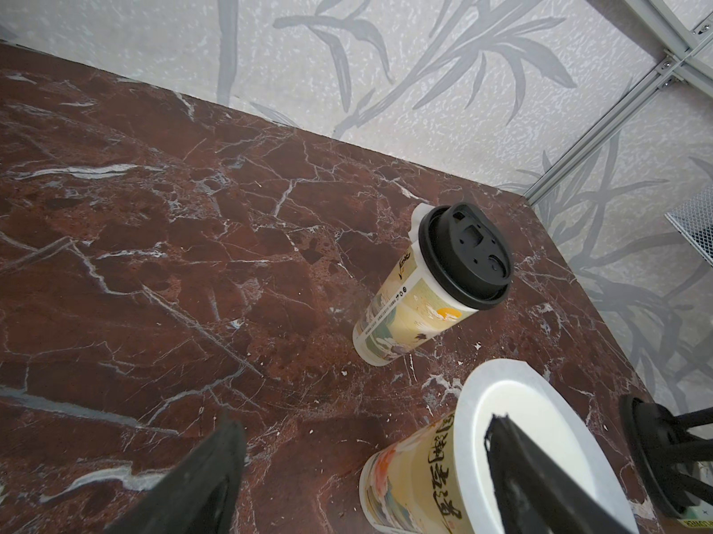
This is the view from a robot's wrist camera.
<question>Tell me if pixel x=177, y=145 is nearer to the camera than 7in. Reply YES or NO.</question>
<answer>NO</answer>
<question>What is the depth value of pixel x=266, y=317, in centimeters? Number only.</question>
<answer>32.7</answer>
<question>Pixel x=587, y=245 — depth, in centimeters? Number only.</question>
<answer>73.8</answer>
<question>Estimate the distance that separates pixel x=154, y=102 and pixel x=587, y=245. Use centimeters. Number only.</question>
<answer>93.4</answer>
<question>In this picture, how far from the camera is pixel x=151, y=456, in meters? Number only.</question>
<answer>0.232</answer>
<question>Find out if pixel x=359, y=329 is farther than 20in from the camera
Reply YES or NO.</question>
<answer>NO</answer>
